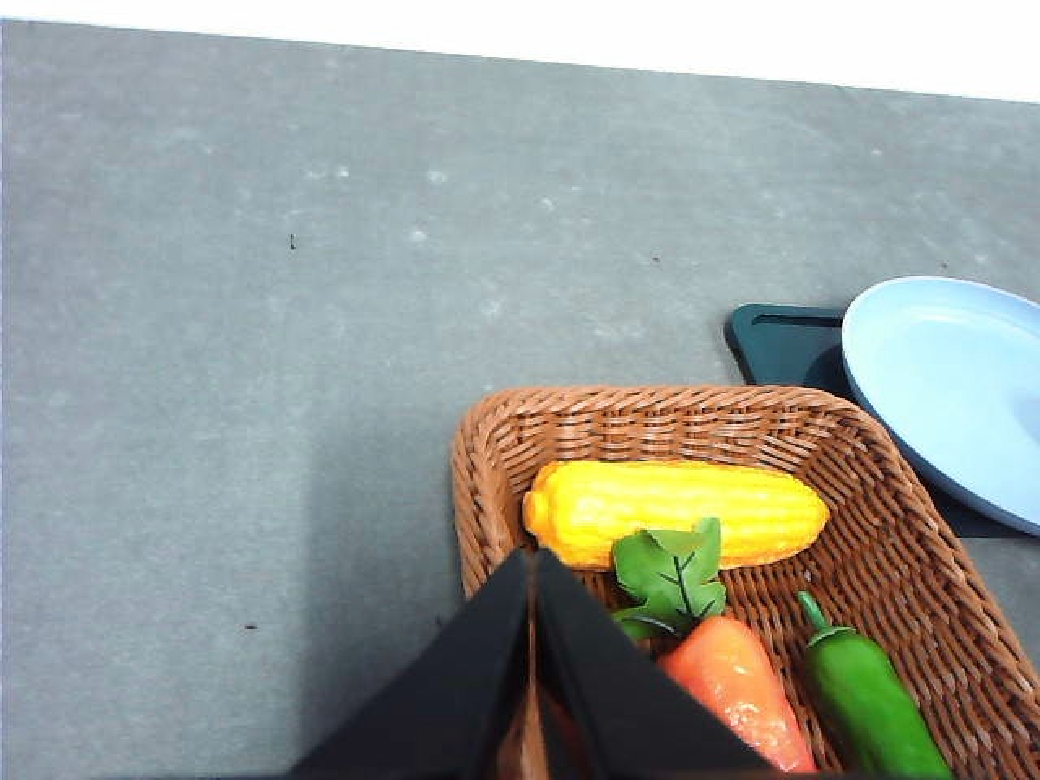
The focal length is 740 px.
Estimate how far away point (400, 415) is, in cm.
38.1
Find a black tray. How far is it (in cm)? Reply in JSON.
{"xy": [785, 345], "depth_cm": 46.7}
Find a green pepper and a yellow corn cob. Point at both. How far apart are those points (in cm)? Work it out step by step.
Green pepper: pixel (865, 706), depth ~ 27.1 cm
Yellow corn cob: pixel (582, 504), depth ~ 28.6 cm
Gap in the image plane ~ 12.5 cm
Depth gap = 28.6 - 27.1 = 1.5 cm
Total distance = sqrt(gap in the image plane**2 + depth gap**2) = sqrt(12.5**2 + 1.5**2) = 12.6 cm
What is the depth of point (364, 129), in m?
0.57
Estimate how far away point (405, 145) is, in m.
0.56
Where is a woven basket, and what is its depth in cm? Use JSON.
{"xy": [889, 572], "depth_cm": 31.3}
